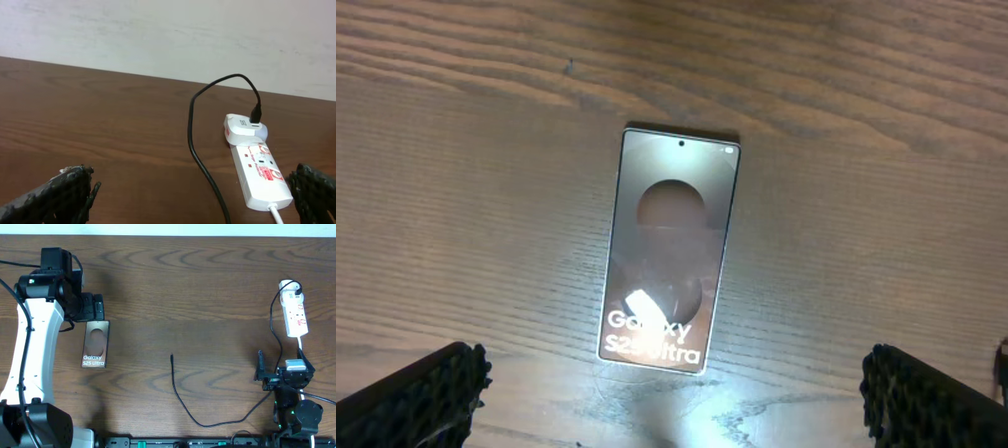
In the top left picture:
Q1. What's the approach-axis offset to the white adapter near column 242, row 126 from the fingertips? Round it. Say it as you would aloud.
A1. twenty-three centimetres

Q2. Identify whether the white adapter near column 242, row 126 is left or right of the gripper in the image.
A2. right

